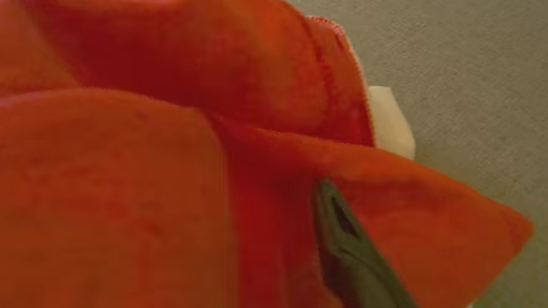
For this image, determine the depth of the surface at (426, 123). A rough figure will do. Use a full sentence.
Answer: The distance from the camera to the surface at (426, 123) is 22 cm.
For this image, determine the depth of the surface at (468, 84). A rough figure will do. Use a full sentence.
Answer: The distance from the camera to the surface at (468, 84) is 24 cm.
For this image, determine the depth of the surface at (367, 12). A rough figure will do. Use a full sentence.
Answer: The distance from the camera to the surface at (367, 12) is 29 cm.
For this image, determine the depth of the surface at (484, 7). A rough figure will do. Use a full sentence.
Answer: The distance from the camera to the surface at (484, 7) is 28 cm.
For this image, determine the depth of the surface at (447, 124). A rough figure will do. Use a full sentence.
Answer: The distance from the camera to the surface at (447, 124) is 22 cm.
